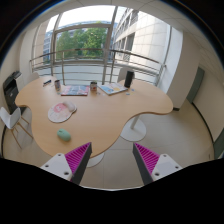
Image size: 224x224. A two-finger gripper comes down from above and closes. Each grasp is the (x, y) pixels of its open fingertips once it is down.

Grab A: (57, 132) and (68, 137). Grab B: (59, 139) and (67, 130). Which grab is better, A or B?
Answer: B

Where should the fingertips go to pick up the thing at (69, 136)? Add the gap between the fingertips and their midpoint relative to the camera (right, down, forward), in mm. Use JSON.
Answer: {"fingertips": [[59, 139], [67, 130]], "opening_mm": 78, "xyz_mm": [-290, 140, 452]}

